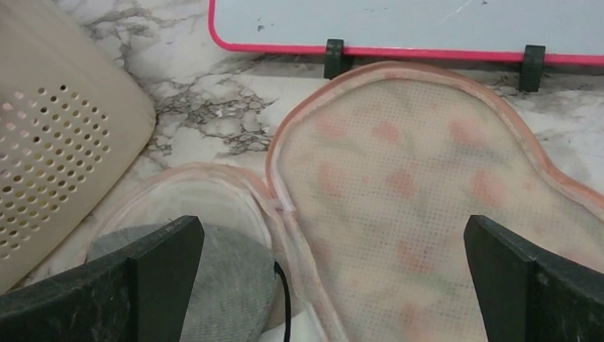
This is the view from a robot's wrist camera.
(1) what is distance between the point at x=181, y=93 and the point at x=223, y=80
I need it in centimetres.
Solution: 4.6 centimetres
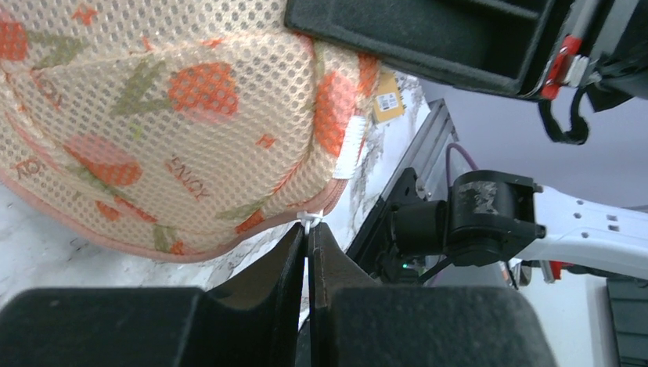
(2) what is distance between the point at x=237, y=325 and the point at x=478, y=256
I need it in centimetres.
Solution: 32.5 centimetres
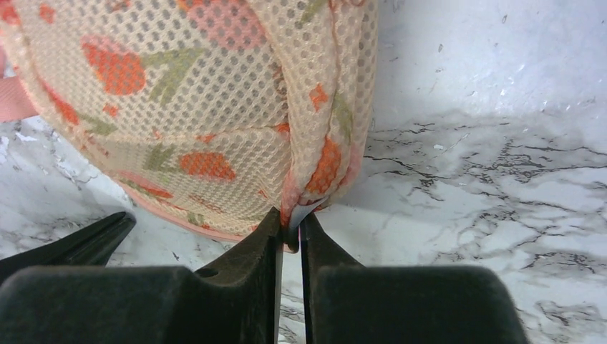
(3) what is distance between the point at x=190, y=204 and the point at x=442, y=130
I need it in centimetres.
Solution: 11.7 centimetres
